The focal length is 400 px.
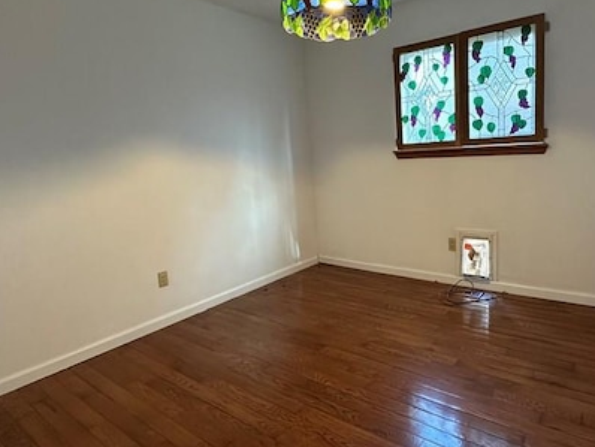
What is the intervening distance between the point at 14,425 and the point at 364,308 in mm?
2067

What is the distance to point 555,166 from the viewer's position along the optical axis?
104 inches

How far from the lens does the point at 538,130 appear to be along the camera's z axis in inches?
104

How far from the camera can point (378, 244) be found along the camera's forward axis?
3.81 m

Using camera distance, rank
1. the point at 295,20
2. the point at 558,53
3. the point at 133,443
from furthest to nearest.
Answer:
the point at 558,53 > the point at 133,443 > the point at 295,20

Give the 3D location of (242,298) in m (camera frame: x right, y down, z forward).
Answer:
(-0.43, 0.63, 3.55)

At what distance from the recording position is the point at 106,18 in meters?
2.70

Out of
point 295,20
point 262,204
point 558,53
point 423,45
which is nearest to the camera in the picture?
point 295,20

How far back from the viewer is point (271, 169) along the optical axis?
3813 mm

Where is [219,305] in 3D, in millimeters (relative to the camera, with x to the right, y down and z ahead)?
(-606, 661, 3429)

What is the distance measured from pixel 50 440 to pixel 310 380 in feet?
3.88

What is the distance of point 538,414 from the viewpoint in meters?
1.68

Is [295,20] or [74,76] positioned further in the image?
[74,76]

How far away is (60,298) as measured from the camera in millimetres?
2650

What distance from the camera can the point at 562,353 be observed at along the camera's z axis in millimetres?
2115

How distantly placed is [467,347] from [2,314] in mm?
2607

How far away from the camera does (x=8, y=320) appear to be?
2.47 metres

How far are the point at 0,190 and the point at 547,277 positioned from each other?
3538 mm

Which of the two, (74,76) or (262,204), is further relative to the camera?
(262,204)

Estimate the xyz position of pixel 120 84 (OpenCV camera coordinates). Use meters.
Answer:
(-1.13, -0.92, 2.79)

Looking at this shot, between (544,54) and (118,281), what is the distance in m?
3.31

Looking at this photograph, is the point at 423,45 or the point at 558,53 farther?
the point at 423,45

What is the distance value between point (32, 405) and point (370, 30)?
2482 millimetres
